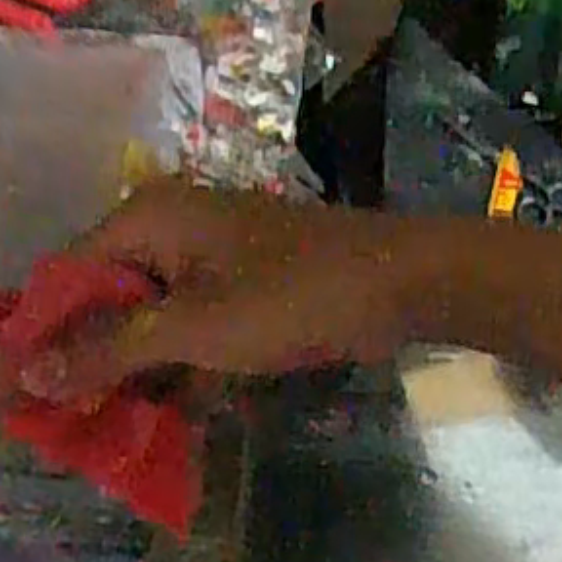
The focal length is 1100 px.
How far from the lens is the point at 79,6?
1.867 ft

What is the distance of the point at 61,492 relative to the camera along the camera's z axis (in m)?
0.43

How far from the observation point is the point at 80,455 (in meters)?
0.43

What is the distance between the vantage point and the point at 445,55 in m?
0.81

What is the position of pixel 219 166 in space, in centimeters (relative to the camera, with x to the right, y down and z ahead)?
(-2.8, -5.4, 52.0)

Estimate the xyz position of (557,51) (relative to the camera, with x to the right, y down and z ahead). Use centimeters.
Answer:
(20.4, -17.0, 80.1)

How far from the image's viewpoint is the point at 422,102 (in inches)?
33.04

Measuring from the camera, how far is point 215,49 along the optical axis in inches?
21.81

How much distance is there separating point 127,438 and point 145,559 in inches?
1.86

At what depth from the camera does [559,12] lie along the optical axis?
0.78 meters

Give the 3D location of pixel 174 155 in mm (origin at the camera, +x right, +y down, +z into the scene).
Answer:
(-49, -59, 520)

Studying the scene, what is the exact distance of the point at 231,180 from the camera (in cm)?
51.6

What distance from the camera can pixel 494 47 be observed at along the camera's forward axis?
79.8 centimetres
